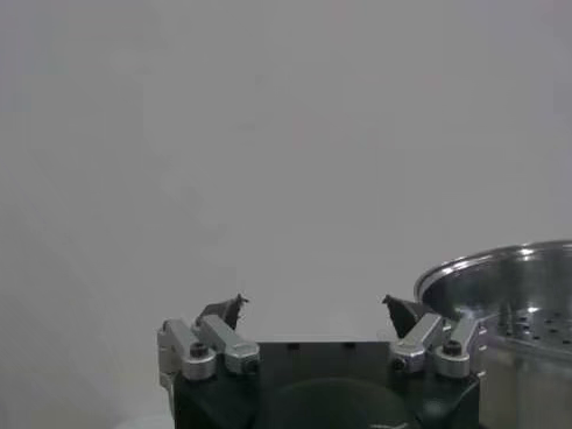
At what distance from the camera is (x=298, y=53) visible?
1.814 feet

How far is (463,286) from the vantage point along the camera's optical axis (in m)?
0.386

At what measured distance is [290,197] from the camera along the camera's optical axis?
584 millimetres

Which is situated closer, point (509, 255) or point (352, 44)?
point (509, 255)

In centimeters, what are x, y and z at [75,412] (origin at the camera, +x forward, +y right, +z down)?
(61.3, -33.7, 31.6)

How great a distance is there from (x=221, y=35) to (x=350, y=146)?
0.796 ft

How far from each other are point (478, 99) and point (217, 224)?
0.440 m

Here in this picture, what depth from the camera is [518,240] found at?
610 mm

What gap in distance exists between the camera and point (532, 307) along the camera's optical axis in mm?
400

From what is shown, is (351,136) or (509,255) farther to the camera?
(351,136)

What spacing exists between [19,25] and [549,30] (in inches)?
30.04

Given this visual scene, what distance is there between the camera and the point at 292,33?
1.800 feet

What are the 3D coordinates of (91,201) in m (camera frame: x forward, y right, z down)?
(0.567, -0.286, -0.020)

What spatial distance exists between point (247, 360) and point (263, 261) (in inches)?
17.39

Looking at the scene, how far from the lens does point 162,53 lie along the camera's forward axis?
1.781 feet

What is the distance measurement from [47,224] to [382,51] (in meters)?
0.555

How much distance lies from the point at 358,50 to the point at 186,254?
396mm

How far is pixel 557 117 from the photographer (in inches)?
22.97

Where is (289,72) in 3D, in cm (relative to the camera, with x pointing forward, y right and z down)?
(55.6, 0.5, -20.5)

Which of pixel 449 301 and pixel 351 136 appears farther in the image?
pixel 351 136

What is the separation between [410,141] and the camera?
579mm
